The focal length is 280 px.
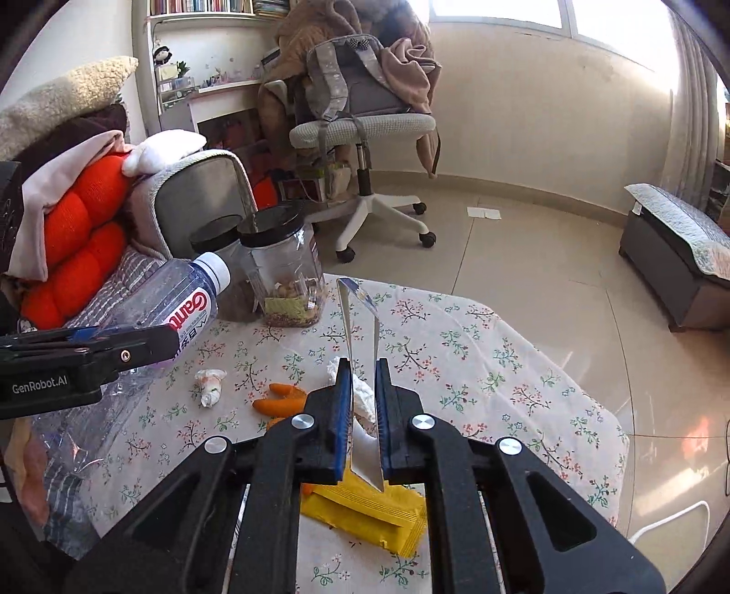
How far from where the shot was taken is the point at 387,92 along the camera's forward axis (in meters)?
0.755

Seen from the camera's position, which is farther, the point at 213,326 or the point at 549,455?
the point at 213,326

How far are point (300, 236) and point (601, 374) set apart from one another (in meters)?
0.778

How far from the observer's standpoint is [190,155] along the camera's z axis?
1.373 ft

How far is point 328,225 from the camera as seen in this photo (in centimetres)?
126.9

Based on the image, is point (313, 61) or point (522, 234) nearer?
point (313, 61)

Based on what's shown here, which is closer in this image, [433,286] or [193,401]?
[193,401]

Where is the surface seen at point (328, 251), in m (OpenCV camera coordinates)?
(-0.144, -0.183, 1.088)

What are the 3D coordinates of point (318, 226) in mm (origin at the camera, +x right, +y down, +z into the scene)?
(-214, -327, 1244)

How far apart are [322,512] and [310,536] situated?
0.030 meters

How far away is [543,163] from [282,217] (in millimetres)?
1533

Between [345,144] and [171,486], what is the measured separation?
0.869m

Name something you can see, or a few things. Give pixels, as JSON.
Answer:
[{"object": "snack box", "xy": [360, 360]}]

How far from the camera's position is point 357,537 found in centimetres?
18.8

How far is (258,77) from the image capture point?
3.737 feet

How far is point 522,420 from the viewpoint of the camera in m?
0.259

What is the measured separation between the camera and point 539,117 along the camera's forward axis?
1049 mm

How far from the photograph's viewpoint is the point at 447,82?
45.41 inches
